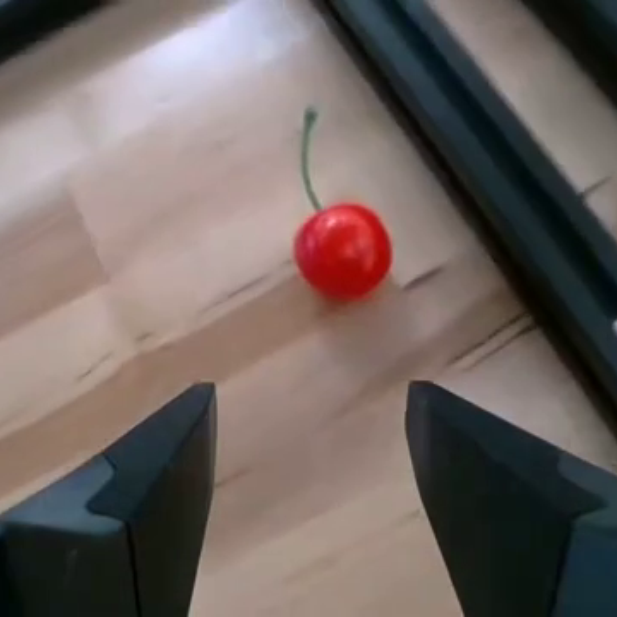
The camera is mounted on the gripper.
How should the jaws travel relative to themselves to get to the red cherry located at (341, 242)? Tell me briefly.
0.9 cm right, 2.1 cm up and 4.7 cm forward to reach the red cherry located at (341, 242).
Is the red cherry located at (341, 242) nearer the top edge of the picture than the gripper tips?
Yes.
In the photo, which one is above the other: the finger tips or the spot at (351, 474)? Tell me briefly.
In the photo, the finger tips are above the spot at (351, 474).
